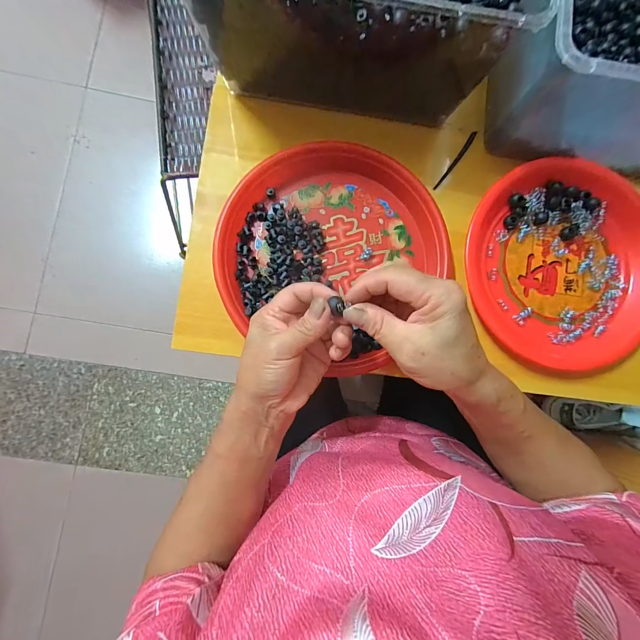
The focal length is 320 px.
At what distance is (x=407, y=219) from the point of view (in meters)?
0.36

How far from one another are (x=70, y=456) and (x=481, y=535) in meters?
0.98

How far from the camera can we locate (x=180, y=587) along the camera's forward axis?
0.24m

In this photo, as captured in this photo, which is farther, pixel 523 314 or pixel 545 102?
pixel 523 314

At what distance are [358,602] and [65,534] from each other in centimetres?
98.0

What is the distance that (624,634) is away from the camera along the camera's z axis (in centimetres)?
14.4

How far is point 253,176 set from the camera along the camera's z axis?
1.094 feet

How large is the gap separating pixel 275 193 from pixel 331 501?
30.2 cm

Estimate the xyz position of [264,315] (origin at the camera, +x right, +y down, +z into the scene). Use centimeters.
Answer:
(-4.5, -0.4, 26.6)

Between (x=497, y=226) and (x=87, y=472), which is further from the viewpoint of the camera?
(x=87, y=472)

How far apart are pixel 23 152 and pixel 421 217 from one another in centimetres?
148.0

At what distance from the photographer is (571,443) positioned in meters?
0.26

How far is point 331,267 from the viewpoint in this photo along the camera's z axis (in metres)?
0.35

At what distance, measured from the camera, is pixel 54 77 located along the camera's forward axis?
1.22 metres

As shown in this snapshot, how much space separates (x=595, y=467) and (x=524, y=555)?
15.1 centimetres

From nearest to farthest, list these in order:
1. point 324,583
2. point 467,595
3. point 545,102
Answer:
point 467,595
point 324,583
point 545,102

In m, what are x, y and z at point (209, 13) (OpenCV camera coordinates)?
(-0.090, -0.252, 0.274)

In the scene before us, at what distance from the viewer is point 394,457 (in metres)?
0.26

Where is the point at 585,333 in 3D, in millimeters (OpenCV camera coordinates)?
(304, 15, 360)

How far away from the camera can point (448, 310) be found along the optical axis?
201mm

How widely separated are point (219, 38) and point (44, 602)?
3.943 feet

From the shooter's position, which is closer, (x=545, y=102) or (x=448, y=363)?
(x=448, y=363)

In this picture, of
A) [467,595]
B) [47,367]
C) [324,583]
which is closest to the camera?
[467,595]
